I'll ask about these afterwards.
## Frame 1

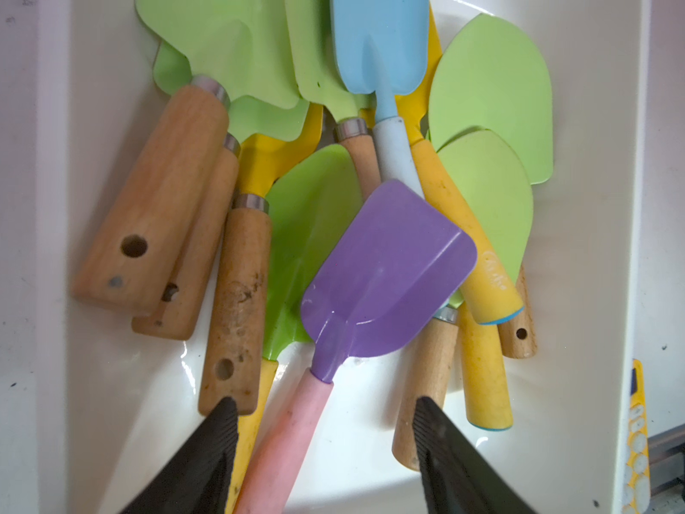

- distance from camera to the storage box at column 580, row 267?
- Around 174mm
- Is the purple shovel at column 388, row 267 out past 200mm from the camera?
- No
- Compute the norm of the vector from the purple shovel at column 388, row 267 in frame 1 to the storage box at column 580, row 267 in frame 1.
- Around 120mm
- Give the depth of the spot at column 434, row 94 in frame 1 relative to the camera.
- Around 165mm
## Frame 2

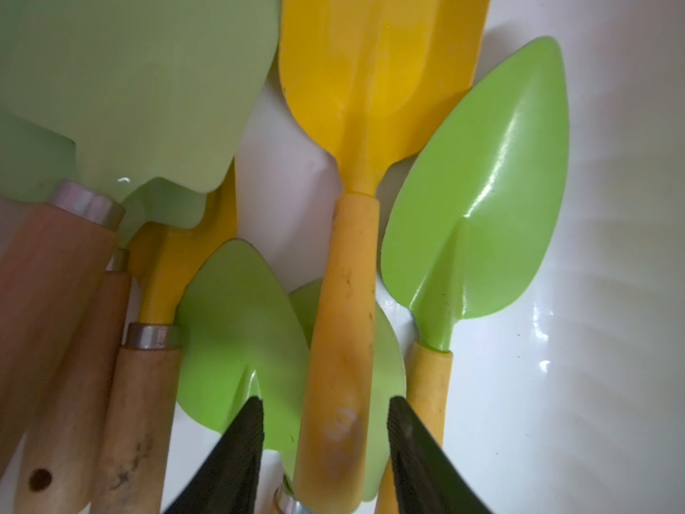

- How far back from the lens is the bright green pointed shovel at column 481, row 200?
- Around 110mm
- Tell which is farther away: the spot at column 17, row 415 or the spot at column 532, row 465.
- The spot at column 532, row 465
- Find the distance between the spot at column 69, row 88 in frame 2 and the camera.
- Around 79mm
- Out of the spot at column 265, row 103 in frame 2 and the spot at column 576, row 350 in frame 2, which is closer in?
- The spot at column 265, row 103 in frame 2
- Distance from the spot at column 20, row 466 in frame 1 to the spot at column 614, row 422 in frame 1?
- Around 292mm
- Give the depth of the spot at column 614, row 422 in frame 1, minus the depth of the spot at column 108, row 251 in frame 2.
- 73mm
